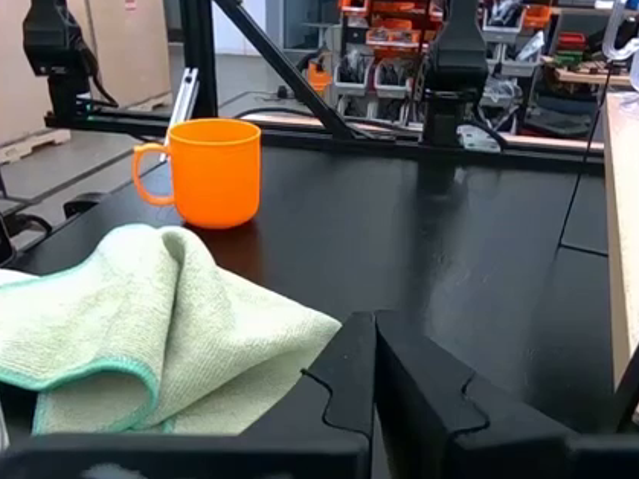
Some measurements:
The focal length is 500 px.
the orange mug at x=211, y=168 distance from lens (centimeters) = 44.8
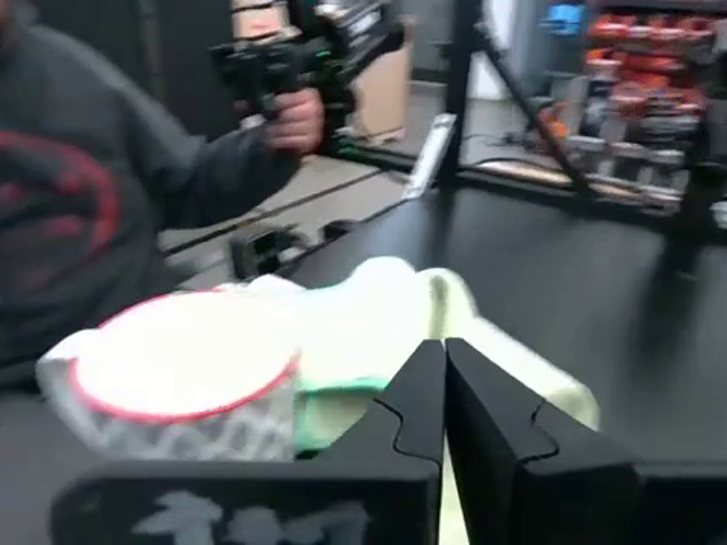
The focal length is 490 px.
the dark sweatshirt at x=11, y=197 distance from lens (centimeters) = 56.8
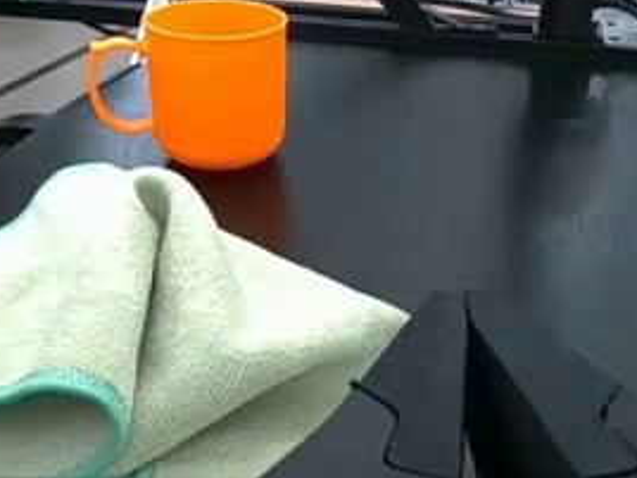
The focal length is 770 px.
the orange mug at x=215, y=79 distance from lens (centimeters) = 45.1
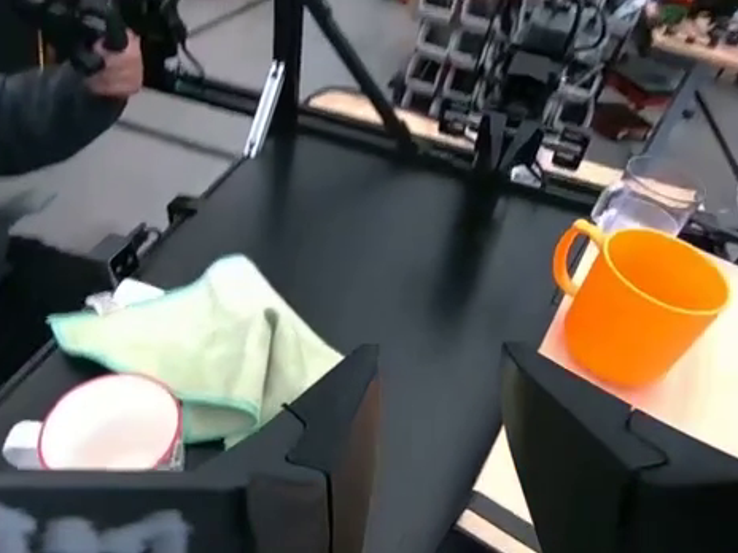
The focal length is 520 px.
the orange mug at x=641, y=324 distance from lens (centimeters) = 32.5
